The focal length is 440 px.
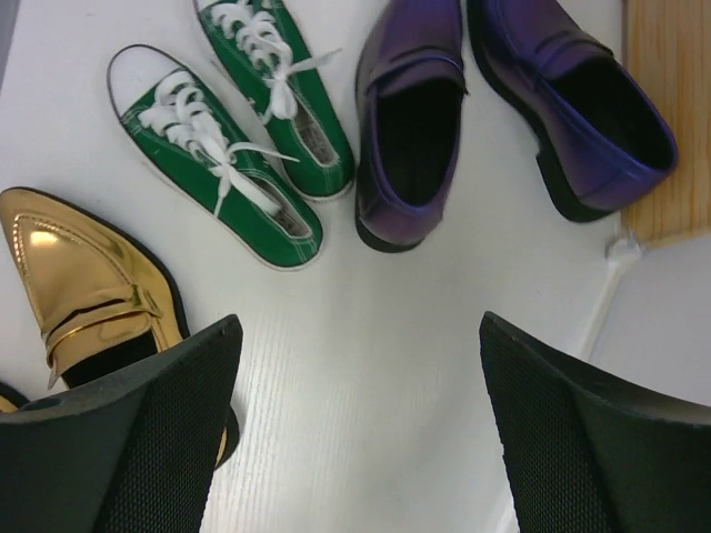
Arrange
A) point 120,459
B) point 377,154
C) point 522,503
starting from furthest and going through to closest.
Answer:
point 377,154 > point 522,503 > point 120,459

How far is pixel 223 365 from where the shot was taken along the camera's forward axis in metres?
0.131

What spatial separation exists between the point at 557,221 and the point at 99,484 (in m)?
0.452

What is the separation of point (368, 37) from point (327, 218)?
7.77 inches

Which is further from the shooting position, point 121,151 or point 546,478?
point 121,151

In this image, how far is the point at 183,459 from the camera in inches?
4.04

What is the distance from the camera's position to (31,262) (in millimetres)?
347

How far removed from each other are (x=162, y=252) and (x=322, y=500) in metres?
0.268

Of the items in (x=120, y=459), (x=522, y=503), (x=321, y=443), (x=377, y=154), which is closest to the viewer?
(x=120, y=459)

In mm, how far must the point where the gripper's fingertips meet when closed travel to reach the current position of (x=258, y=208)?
239

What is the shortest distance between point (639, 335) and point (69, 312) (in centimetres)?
48.5

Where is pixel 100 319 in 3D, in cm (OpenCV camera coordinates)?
(-19.2, 3.7, 31.7)

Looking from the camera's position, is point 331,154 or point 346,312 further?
point 346,312

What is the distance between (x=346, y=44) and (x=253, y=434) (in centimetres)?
39.3

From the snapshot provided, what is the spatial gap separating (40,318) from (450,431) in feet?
1.179

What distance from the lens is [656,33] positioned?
42.9 centimetres

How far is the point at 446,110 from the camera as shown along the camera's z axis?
36.5 centimetres

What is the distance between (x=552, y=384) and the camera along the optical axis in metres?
0.090

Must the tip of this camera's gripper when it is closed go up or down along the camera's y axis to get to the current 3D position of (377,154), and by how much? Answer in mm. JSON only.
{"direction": "up", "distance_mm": 108}

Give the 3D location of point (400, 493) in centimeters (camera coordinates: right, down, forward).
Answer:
(3.5, 20.5, 39.4)

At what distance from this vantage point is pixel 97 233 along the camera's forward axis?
363 mm

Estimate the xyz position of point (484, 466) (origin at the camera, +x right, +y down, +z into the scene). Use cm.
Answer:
(11.5, 18.5, 40.3)

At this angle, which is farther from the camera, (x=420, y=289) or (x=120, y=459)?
(x=420, y=289)

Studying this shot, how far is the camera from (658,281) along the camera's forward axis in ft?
1.254

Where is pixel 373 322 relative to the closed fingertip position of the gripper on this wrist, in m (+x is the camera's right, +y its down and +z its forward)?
(0.013, 0.032, 0.263)

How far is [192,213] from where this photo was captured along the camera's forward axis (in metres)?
0.409

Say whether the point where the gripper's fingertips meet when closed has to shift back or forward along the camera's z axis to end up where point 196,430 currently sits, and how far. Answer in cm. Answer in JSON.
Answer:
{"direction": "back", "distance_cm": 3.9}
